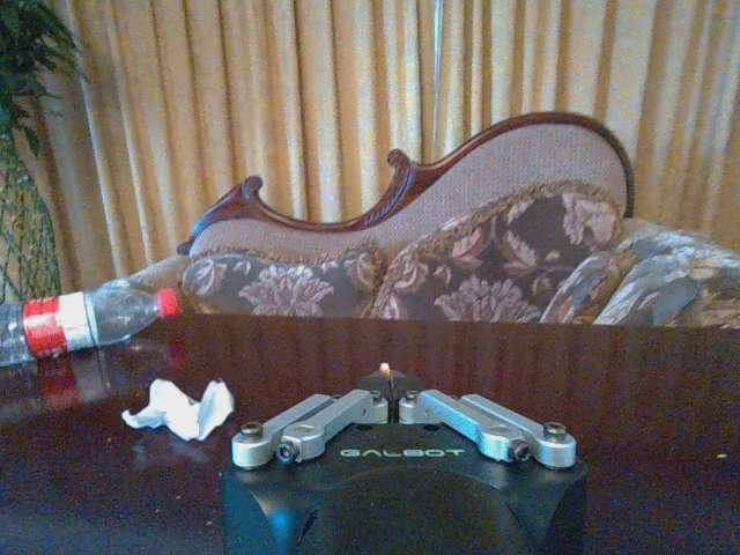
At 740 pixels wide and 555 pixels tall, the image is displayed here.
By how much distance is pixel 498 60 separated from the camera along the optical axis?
1974 mm

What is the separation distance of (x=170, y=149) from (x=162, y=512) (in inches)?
92.85

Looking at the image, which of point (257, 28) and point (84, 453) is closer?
point (84, 453)

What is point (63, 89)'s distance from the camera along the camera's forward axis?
2.260 metres

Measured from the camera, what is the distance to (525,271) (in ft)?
4.450

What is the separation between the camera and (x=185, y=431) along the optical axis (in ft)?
1.092

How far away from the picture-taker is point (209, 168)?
230.3 cm

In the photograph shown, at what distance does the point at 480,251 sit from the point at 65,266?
235.6 centimetres

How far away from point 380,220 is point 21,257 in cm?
159.2

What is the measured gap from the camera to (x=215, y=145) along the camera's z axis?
2.253m

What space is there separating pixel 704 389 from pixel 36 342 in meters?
0.620

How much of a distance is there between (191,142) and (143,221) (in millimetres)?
497

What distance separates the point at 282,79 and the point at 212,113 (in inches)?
15.77

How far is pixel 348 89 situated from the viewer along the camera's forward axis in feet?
6.835

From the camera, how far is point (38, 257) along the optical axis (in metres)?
1.969

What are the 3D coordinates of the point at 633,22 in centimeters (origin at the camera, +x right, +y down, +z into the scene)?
(110.8, -106.9, 185.7)

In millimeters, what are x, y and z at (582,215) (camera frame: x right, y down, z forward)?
(634, -190, 1316)

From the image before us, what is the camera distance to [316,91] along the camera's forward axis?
2099 millimetres

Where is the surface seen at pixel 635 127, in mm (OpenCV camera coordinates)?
(1184, -670, 1966)

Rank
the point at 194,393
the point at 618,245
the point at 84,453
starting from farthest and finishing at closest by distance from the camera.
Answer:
1. the point at 618,245
2. the point at 194,393
3. the point at 84,453

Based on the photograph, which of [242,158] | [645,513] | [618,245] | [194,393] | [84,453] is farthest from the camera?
[242,158]

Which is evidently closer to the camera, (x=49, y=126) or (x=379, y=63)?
(x=379, y=63)

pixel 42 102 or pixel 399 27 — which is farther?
pixel 42 102
